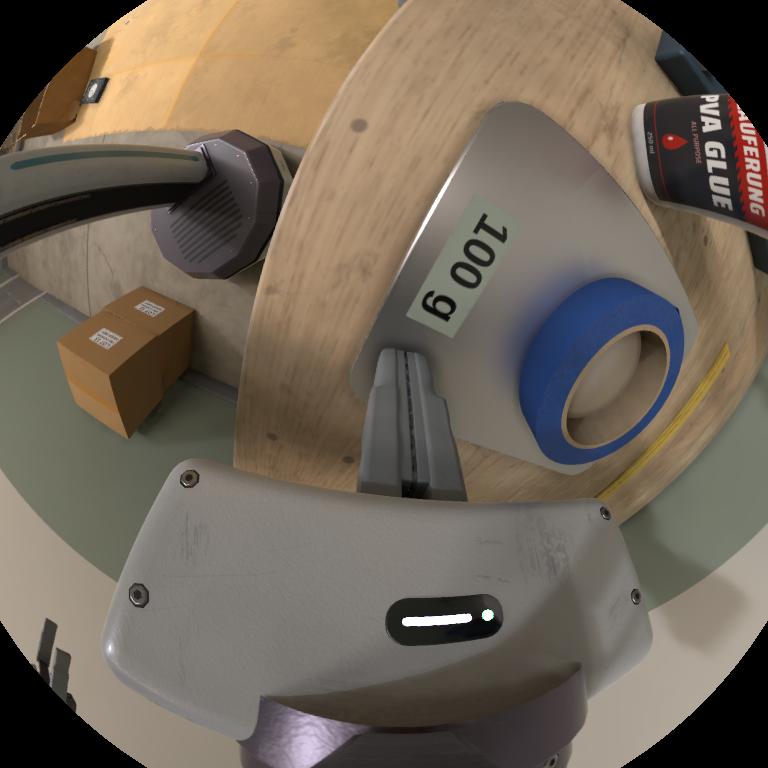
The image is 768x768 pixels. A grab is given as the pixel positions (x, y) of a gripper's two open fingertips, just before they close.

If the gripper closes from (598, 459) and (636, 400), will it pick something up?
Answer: No

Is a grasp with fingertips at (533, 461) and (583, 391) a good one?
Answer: Yes

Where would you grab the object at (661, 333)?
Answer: [[530, 449], [576, 405]]

